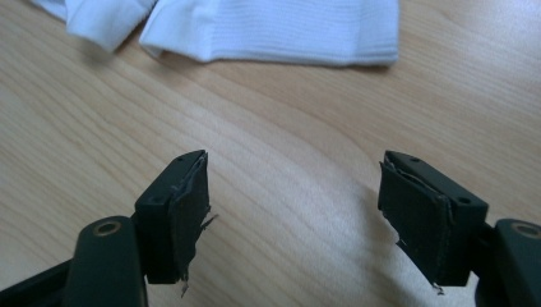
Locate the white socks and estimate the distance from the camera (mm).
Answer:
(274, 30), 157 mm

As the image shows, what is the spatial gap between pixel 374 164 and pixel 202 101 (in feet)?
0.31

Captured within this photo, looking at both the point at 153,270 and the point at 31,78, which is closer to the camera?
the point at 153,270

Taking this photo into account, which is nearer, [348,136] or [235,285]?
[235,285]

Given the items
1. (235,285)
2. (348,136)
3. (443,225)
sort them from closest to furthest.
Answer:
(443,225) → (235,285) → (348,136)

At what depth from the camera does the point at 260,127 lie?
0.14m

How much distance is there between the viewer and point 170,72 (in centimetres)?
16.2

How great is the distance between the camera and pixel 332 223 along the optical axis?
11.5 cm

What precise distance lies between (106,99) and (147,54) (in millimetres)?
37

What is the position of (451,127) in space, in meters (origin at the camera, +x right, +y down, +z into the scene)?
(0.084, -0.012, 0.127)

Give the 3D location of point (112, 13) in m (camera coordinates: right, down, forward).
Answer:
(-0.092, -0.081, 0.160)

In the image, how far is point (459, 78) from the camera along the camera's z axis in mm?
138

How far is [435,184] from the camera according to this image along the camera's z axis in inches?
2.83

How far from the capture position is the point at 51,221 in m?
0.13

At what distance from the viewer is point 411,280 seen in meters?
0.10

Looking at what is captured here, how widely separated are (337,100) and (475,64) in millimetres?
73

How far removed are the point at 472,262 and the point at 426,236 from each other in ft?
0.04

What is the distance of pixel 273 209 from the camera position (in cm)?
12.1
